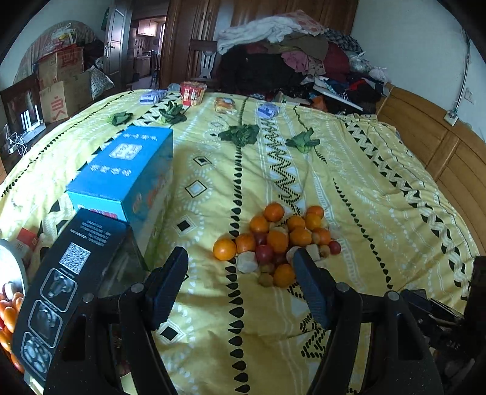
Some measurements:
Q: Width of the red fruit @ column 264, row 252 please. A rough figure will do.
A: 3 centimetres
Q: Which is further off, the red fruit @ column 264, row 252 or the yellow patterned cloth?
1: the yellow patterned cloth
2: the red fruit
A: 2
